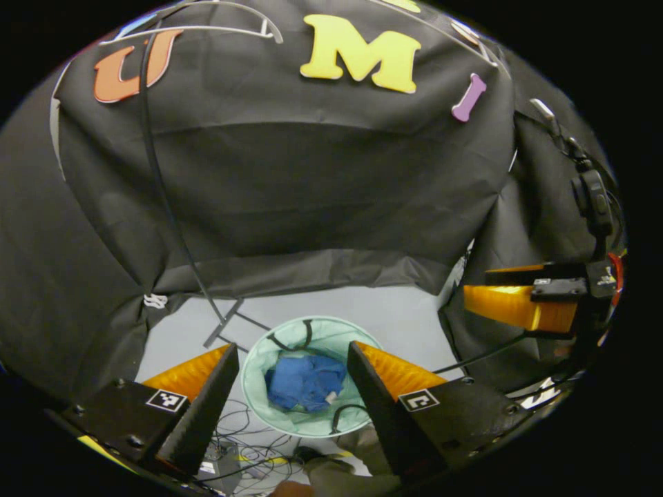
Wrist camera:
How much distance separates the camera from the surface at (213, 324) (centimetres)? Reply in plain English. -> Roughly 90.2 cm.
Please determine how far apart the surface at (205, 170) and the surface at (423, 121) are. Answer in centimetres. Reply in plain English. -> ~66.5 cm
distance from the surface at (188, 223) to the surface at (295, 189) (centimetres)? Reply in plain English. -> roughly 37.0 cm
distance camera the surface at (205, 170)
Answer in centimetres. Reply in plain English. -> The depth is 49.4 cm.
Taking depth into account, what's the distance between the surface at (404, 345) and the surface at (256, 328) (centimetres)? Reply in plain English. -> It's about 73.5 cm.
